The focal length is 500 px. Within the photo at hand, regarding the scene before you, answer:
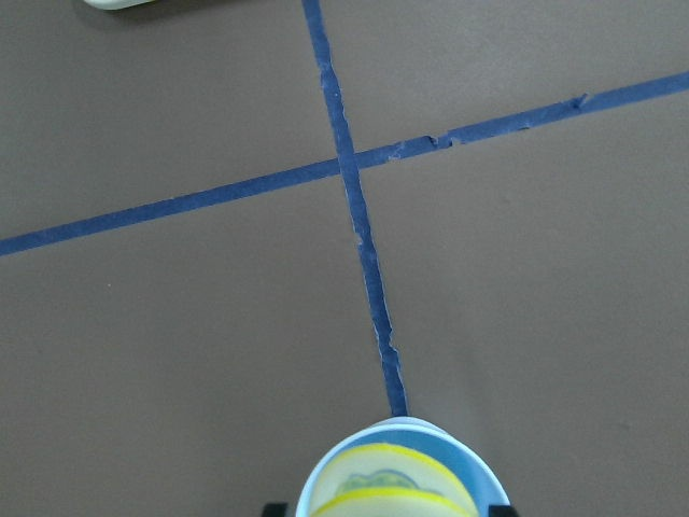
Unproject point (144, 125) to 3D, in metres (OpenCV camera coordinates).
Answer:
(-0.122, -0.080, 0.303)

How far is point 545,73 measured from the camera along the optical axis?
275mm

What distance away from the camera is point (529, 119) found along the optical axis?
27.2 centimetres

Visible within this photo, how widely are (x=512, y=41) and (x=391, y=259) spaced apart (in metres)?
0.141

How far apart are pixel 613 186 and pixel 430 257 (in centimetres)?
10.2

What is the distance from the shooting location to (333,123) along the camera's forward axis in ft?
0.942

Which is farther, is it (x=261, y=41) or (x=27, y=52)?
(x=27, y=52)

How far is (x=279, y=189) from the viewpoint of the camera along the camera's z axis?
0.285 m

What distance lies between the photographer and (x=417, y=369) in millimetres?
261

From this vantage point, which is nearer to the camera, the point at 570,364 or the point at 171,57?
the point at 570,364

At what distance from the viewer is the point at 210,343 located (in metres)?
0.278

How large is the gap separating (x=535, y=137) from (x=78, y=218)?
0.884ft

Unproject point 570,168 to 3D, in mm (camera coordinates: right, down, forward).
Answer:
(120, -47, 266)

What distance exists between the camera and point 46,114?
1.029ft

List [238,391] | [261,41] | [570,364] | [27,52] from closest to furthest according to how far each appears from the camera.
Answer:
1. [570,364]
2. [238,391]
3. [261,41]
4. [27,52]

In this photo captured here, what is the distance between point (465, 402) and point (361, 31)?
0.712 feet

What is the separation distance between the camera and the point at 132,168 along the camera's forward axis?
300 mm

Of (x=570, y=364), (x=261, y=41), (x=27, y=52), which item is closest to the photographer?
(x=570, y=364)

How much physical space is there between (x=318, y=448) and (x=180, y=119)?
8.13 inches

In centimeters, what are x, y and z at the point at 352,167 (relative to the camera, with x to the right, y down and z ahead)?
(0.4, -5.1, 28.2)

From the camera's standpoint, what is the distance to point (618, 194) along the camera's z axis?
0.260m

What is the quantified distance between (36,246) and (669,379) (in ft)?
1.173
